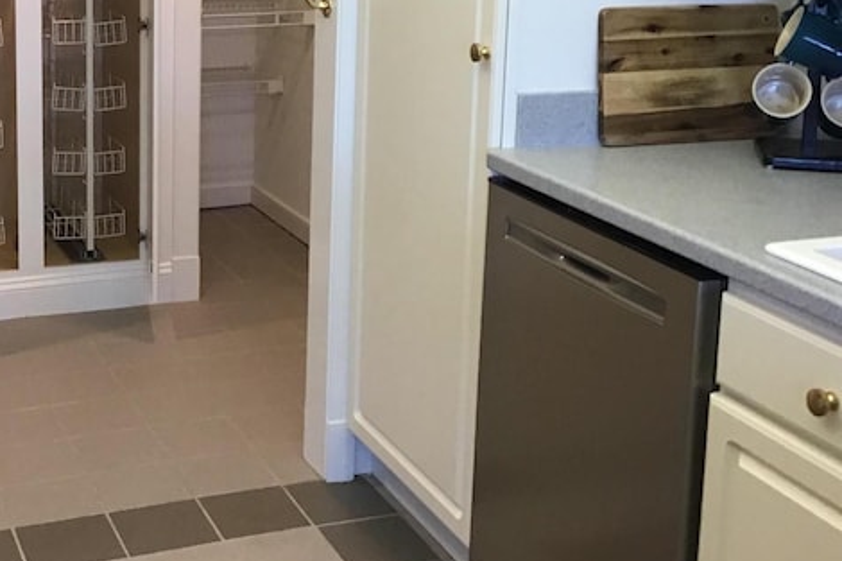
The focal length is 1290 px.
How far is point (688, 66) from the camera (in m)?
2.369
